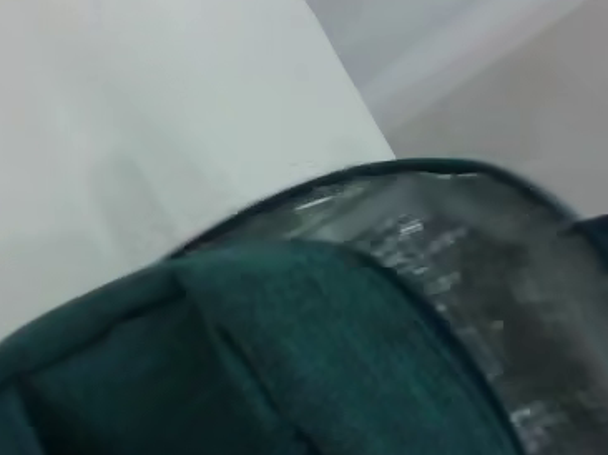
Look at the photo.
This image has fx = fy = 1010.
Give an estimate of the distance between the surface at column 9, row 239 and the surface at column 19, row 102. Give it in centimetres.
8.9 cm

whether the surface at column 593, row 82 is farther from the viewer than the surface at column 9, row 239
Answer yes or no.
Yes

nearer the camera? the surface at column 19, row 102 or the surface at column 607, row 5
The surface at column 19, row 102

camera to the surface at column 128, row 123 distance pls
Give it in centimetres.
56.8 cm

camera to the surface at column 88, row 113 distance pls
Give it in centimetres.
53.8 cm

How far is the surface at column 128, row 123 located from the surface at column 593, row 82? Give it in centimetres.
111.1 cm

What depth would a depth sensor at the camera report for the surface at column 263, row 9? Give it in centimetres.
82.6 cm

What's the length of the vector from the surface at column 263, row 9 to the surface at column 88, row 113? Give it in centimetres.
32.0 cm

